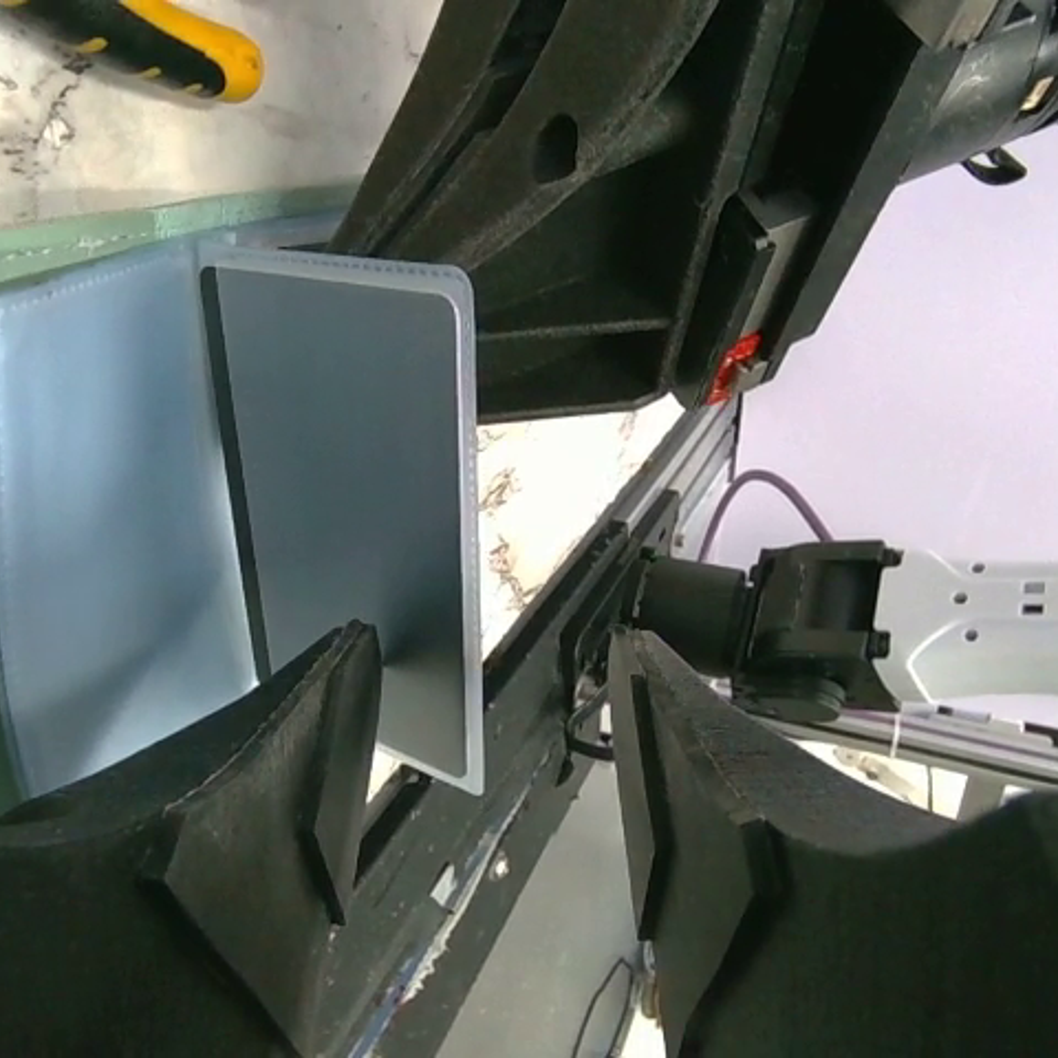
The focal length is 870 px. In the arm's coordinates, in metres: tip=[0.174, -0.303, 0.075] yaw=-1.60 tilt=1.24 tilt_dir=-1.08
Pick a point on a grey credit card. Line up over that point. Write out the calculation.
Grey credit card: at (340, 353)
Where the gripper would land: (308, 612)
Gap right in the image ≈ -0.002 m
Gap up in the image ≈ 0.049 m
Image right, in the arm's axes = (cos(yaw), sin(yaw)) = (cos(-1.60), sin(-1.60)) = (-0.029, -1.000)
Image up, in the arm's axes = (-sin(yaw), cos(yaw)) = (1.000, -0.029)
Move = gap right × image right + gap up × image up = -0.002 × (-0.029, -1.000) + 0.049 × (1.000, -0.029) = (0.049, 0.001) m
Target = tip + move = (0.174, -0.303) + (0.049, 0.001) = (0.223, -0.302) m
Length of the move = √(0.049² + 0.001²) = 0.049 m
Already lined up (within 0.02 m)? 0.049 ≥ 0.02, so no
